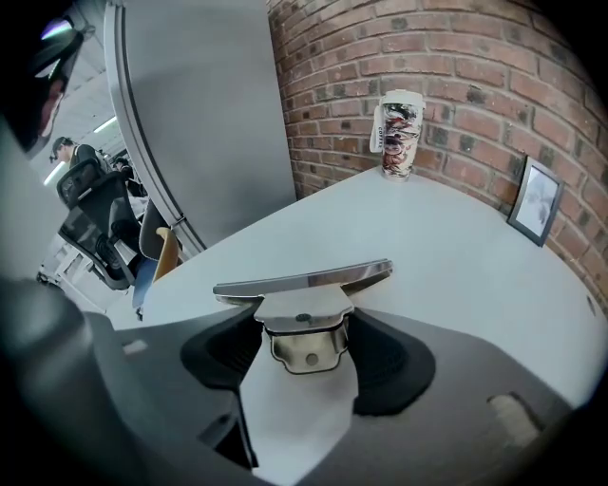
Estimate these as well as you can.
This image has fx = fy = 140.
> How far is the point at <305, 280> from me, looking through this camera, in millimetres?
Roughly 114 millimeters.
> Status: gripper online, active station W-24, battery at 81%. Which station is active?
The active station is W-24.
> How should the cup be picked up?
Grip it gently around the middle and keep it upright in case there's liquid inside.
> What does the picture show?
A gripper holds a shiny metal piece over a white table with a patterned cup and a framed picture by a brick wall, while a person and an office chair are visible in the background.
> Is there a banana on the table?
No, there is no banana on the table.
